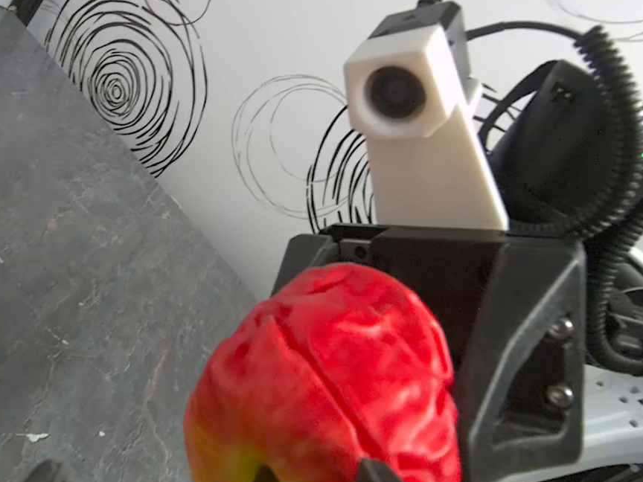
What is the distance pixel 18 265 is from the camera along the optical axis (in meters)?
0.40

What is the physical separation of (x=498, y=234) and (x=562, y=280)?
0.04 metres

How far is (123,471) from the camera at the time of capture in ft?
1.21

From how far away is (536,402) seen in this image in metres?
0.18

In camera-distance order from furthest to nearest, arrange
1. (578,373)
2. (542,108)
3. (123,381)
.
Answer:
(123,381), (542,108), (578,373)

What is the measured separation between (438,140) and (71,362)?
13.43 inches

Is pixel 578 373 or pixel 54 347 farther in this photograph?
pixel 54 347

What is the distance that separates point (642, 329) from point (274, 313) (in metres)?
0.26

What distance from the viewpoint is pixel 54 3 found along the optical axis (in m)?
0.74

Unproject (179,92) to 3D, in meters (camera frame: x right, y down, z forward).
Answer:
(-0.224, -0.218, 0.741)

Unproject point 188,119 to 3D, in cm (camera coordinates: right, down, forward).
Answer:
(-21.0, -17.9, 74.8)

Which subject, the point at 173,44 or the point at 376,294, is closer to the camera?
the point at 376,294

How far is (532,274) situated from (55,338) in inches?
14.36

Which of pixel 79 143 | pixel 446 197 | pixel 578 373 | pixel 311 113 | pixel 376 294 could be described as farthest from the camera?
pixel 311 113

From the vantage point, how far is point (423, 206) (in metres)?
0.21

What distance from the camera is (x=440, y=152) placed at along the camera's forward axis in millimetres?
195

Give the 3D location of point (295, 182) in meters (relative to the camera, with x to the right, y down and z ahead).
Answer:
(-0.043, -0.082, 0.741)

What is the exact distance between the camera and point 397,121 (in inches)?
7.53

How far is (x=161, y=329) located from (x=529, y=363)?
16.00 inches

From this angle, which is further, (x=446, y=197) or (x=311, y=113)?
(x=311, y=113)

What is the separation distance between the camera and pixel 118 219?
0.57 metres

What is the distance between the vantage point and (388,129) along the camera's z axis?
0.19m
